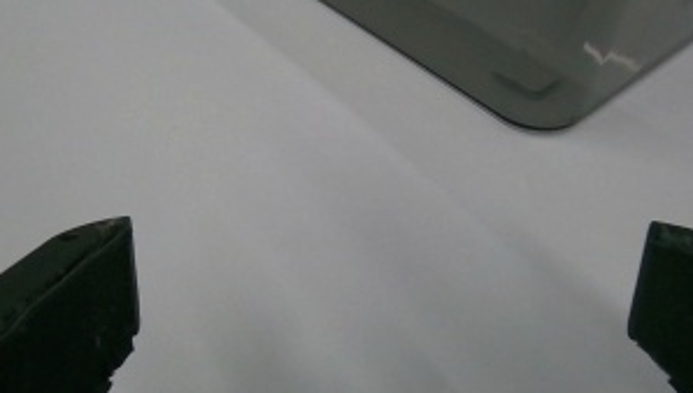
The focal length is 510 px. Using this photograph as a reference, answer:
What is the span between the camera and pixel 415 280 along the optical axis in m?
0.159

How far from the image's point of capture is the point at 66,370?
6.5 centimetres

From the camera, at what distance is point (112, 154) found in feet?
0.654

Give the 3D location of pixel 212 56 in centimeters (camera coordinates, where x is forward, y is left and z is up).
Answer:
(23.8, 6.4, 6.6)

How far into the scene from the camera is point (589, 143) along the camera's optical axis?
0.633ft

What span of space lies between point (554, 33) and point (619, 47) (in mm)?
51

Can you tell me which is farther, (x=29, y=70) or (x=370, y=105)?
(x=29, y=70)

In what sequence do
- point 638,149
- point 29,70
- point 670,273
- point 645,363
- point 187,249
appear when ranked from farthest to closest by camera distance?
point 29,70
point 638,149
point 187,249
point 645,363
point 670,273

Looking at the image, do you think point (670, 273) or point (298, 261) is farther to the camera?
point (298, 261)

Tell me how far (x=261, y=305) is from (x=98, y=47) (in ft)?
0.568

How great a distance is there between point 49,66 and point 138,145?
0.083 m

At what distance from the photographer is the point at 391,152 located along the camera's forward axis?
194mm

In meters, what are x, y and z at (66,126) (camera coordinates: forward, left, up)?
(0.211, 0.120, 0.030)

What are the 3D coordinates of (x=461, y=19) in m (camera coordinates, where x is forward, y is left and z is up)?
(0.246, -0.056, 0.086)

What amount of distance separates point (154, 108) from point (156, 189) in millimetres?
48

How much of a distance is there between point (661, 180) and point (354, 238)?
111 mm

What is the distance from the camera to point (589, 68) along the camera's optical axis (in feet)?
0.714

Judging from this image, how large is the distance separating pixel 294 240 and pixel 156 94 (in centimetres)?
10.5

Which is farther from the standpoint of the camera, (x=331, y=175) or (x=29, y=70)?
(x=29, y=70)

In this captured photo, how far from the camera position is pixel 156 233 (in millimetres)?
174

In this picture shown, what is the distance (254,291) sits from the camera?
0.158 m

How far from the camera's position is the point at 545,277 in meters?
0.158

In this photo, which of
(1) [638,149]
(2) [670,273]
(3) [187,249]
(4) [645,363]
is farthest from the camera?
(1) [638,149]
